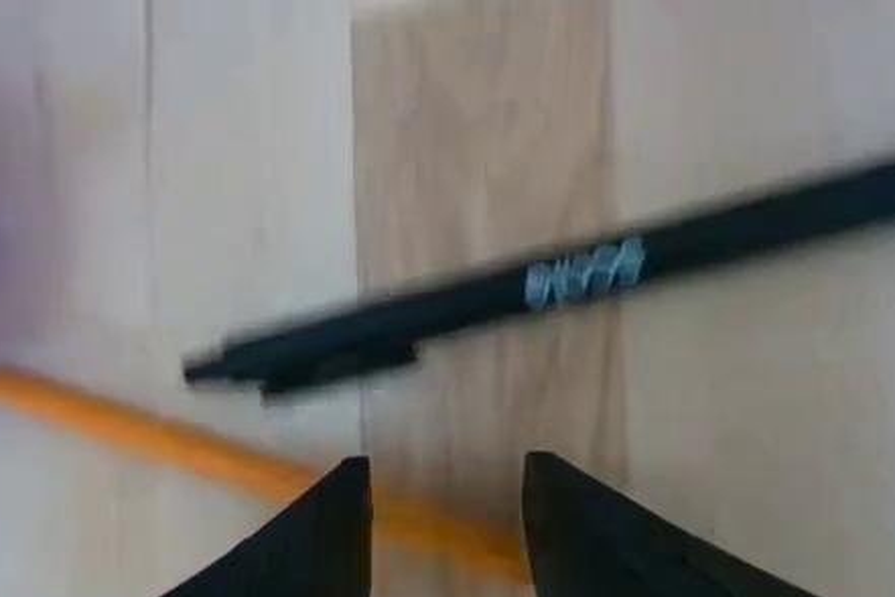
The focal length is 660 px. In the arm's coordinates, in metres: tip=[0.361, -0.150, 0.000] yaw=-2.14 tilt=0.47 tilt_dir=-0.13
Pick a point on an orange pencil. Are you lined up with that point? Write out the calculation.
Orange pencil: pixel (147, 439)
Where the gripper would land: (460, 481)
Gap right in the image ≈ -0.061 m
Gap up in the image ≈ 0.007 m
Image right, in the arm's axes = (cos(yaw), sin(yaw)) = (cos(-2.14), sin(-2.14)) = (-0.539, -0.842)
Image up, in the arm's axes = (-sin(yaw), cos(yaw)) = (0.842, -0.539)
Move = gap right × image right + gap up × image up = -0.061 × (-0.539, -0.842) + 0.007 × (0.842, -0.539) = (0.039, 0.048) m
Goal = tip + move = (0.361, -0.150) + (0.039, 0.048) = (0.400, -0.102) m
Length of the move = √(0.039² + 0.048²) = 0.062 m
Lined up (within 0.02 m)? 0.062 ≥ 0.02, so no
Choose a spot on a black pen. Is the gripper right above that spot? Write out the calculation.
Black pen: pixel (593, 264)
Where the gripper would land: (460, 481)
Gap right in the image ≈ 0.023 m
Gap up in the image ≈ 0.035 m
Image right, in the arm's axes = (cos(yaw), sin(yaw)) = (cos(-2.14), sin(-2.14)) = (-0.539, -0.842)
Image up, in the arm's axes = (-sin(yaw), cos(yaw)) = (0.842, -0.539)
Move = gap right × image right + gap up × image up = 0.023 × (-0.539, -0.842) + 0.035 × (0.842, -0.539) = (0.017, -0.038) m
Goal = tip + move = (0.361, -0.150) + (0.017, -0.038) = (0.378, -0.188) m
Length of the move = √(0.017² + (-0.038)²) = 0.042 m
Lined up (within 0.02 m)? 0.042 ≥ 0.02, so no
